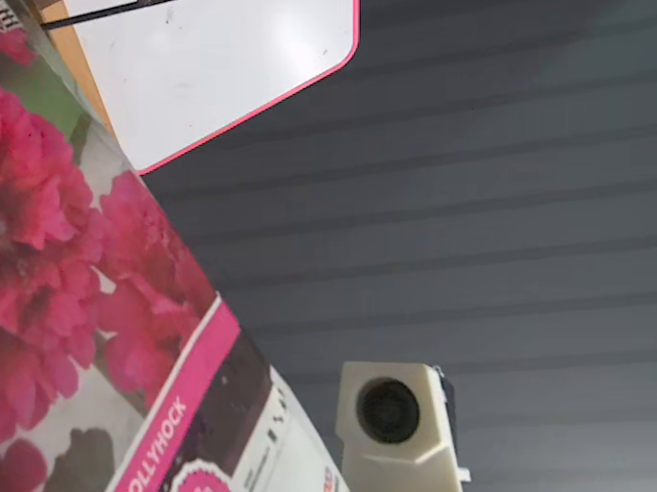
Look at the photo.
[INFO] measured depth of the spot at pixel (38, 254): 119 mm
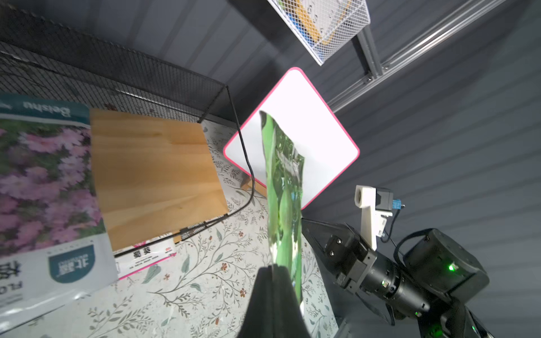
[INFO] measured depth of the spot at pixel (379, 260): 281 mm
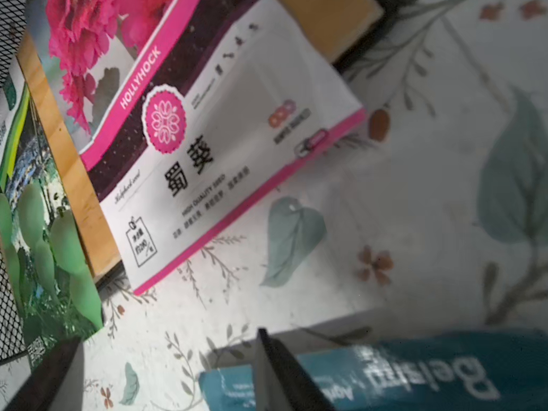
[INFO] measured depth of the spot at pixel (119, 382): 199 mm
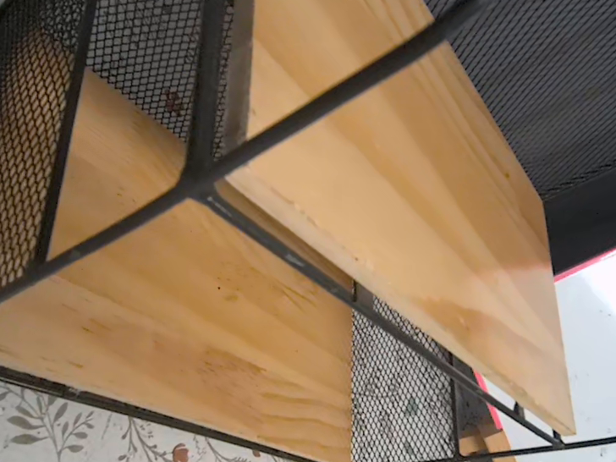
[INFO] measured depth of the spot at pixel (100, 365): 254 mm
